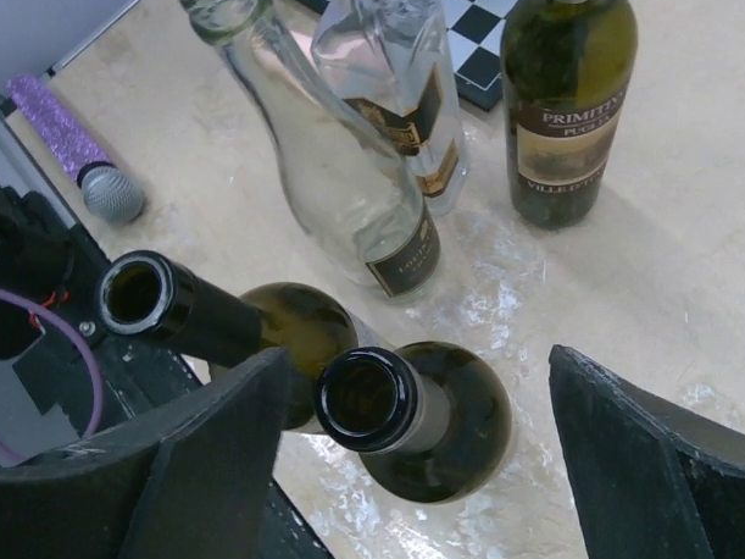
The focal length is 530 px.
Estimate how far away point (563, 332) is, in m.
0.424
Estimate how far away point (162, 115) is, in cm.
56.8
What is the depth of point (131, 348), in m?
0.485
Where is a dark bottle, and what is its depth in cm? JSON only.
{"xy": [410, 400], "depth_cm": 13.9}
